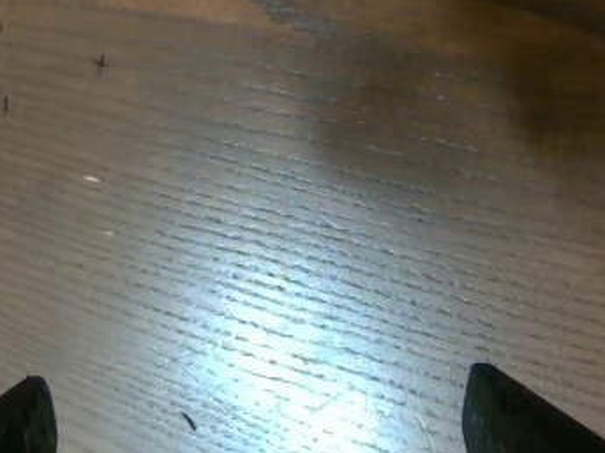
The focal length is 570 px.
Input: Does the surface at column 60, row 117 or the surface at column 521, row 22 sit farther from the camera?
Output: The surface at column 60, row 117
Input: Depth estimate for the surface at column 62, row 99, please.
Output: 168 millimetres
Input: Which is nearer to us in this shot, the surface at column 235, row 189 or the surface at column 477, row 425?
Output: The surface at column 477, row 425
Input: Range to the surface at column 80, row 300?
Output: 183 millimetres
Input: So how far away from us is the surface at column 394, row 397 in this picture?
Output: 165 millimetres
